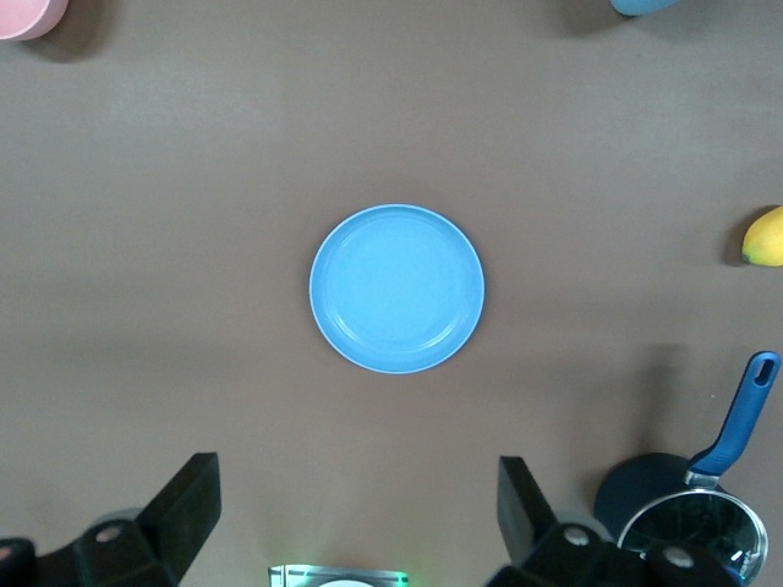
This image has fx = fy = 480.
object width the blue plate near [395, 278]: 202 mm
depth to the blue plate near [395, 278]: 558 mm
